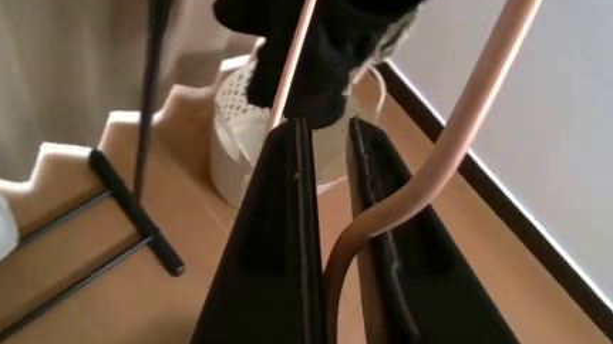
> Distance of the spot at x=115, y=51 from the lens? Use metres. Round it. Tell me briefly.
Its depth is about 1.0 m.
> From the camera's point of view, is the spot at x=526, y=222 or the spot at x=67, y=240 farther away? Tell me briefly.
the spot at x=526, y=222
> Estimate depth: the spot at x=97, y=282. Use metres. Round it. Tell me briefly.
I'd estimate 1.1 m.
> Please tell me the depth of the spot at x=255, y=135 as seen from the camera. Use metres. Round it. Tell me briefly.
1.4 m from the camera.
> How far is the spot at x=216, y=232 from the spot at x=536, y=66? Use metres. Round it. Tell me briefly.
It comes to 1.0 m.
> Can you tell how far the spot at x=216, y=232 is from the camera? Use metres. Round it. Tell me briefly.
Somewhere near 1.3 m.
